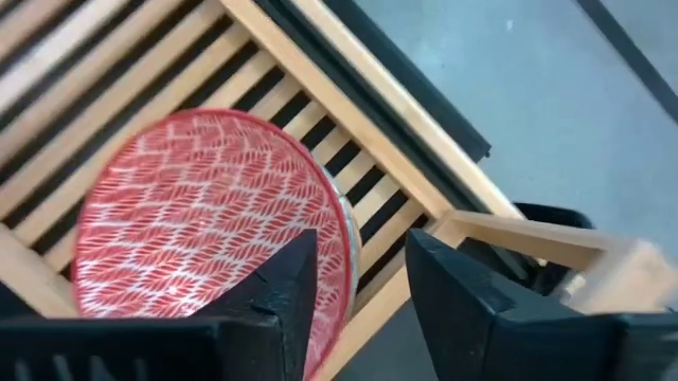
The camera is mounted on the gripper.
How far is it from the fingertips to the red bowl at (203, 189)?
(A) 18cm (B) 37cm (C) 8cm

(C)

